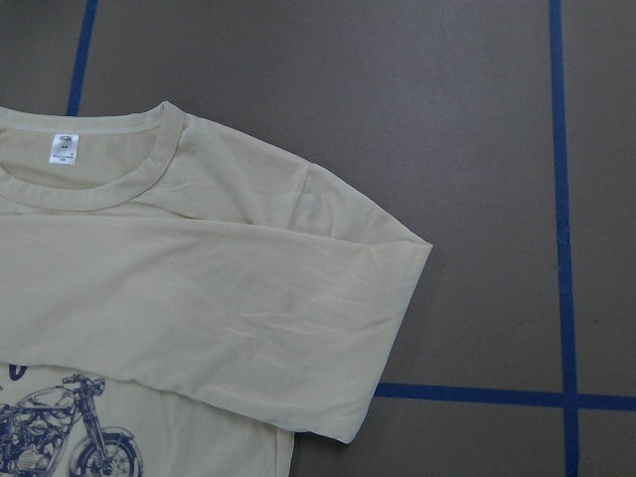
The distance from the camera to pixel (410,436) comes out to 0.323m.
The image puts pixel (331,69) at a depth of 0.383m.
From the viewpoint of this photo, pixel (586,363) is 0.329m away.
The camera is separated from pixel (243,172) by 0.363m.
